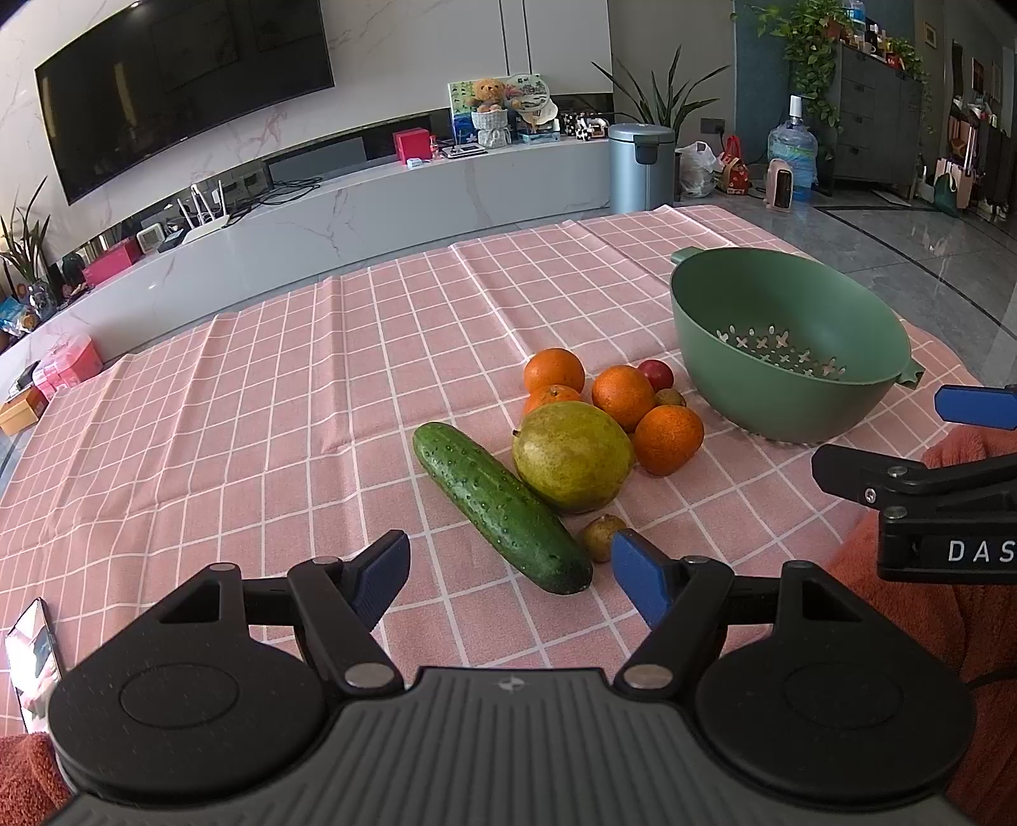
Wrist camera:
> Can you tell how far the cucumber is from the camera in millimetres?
Approx. 247 mm.
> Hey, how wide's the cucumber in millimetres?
Approx. 35 mm.
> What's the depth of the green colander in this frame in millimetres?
Approx. 381 mm.
